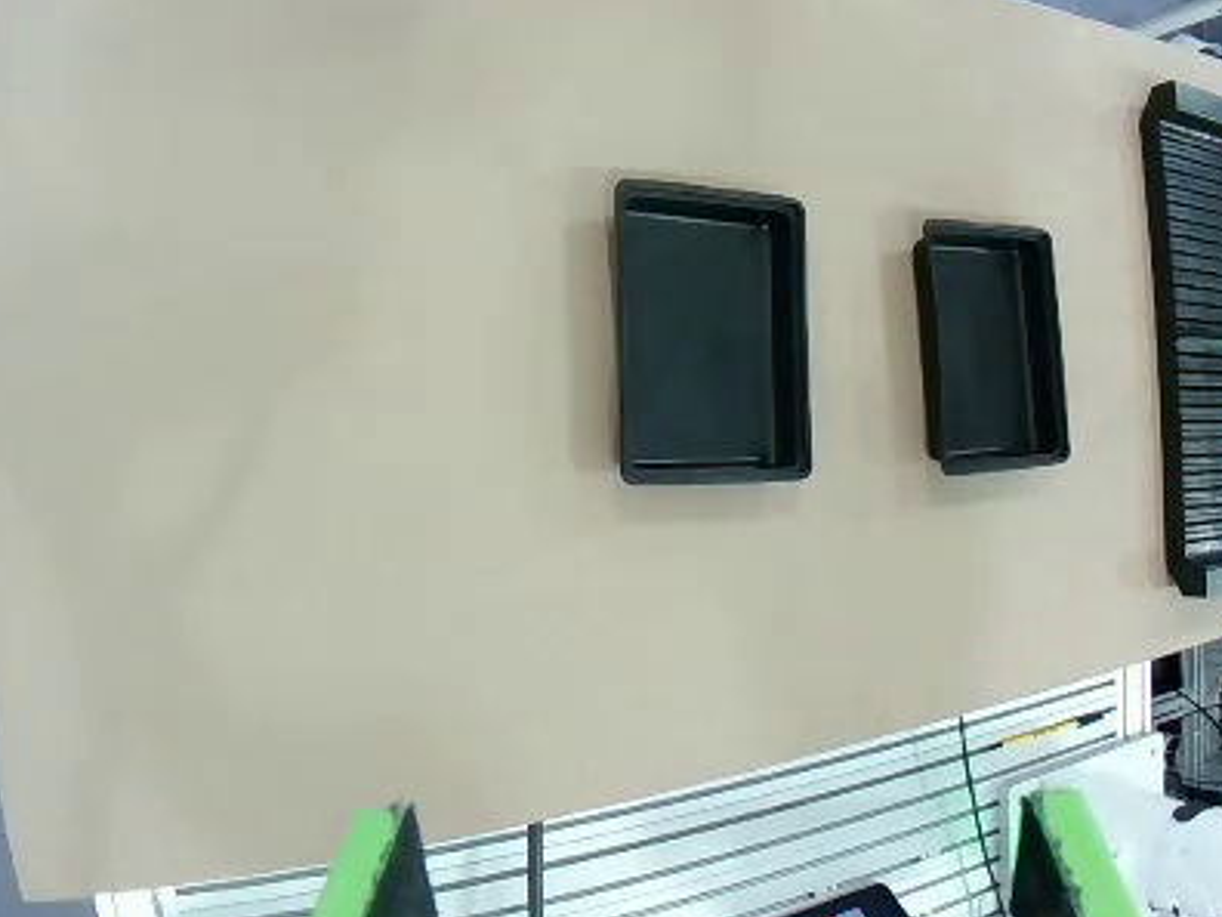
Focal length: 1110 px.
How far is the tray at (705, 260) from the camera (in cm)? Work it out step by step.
Actual size ≈ 12.6 cm
Edge pixels: (619, 333), (804, 327)
Size in the image = sqrt((804 - 619)^2 + (333 - 327)^2) = 185 px
Depth = focal length * actual size / size in the image = 1110 * 12.6 / 185 = 75.6 cm
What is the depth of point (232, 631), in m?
0.57
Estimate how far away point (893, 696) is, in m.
0.81
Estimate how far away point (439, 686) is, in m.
0.64
